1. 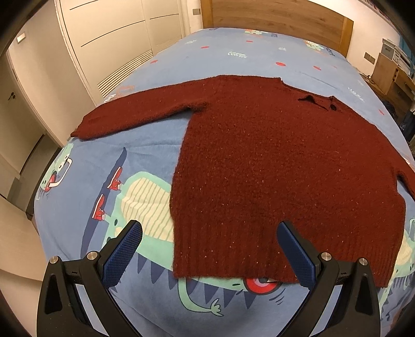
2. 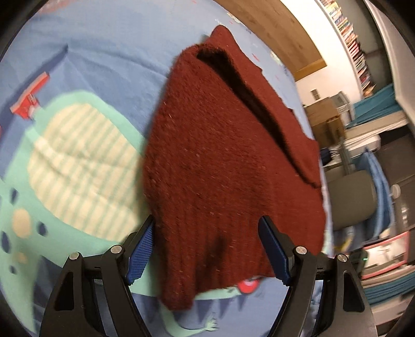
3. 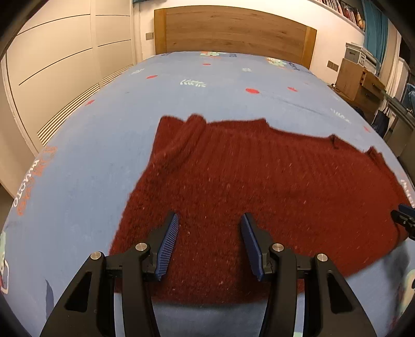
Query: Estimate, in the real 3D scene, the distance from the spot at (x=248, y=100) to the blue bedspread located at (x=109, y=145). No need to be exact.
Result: 14 inches
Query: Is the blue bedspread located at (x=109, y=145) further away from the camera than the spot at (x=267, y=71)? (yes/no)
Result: no
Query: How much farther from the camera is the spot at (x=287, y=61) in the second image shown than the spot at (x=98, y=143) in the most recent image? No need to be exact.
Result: 39 inches
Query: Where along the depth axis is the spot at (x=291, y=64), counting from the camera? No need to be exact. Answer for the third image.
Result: 41 inches
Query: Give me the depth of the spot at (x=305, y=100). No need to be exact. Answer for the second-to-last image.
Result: 66 inches
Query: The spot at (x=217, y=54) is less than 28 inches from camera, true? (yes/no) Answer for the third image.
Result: no
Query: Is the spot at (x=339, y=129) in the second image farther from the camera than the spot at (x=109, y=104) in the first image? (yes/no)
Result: yes
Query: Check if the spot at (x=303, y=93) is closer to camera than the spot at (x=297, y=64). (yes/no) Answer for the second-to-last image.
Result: no
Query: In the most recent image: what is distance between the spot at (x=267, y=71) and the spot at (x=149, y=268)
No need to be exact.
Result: 38 inches
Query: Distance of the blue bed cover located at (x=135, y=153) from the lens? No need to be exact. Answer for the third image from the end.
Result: 11 inches
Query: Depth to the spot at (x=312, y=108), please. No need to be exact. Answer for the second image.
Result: 65 inches
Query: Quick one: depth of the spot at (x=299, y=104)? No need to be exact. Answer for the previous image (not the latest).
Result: 43 inches
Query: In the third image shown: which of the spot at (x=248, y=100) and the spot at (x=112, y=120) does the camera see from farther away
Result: the spot at (x=248, y=100)
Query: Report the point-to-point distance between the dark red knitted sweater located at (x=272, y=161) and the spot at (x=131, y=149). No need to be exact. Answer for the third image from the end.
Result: 10 inches
